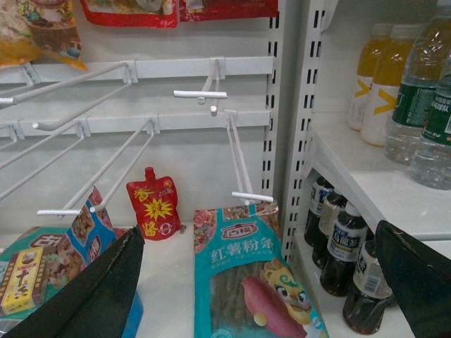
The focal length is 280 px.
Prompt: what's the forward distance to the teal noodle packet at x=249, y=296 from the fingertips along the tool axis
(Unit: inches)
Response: About 8.4 inches.

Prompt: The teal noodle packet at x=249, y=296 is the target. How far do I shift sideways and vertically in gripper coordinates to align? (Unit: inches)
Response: 0.9 inches to the right and 12.8 inches down.

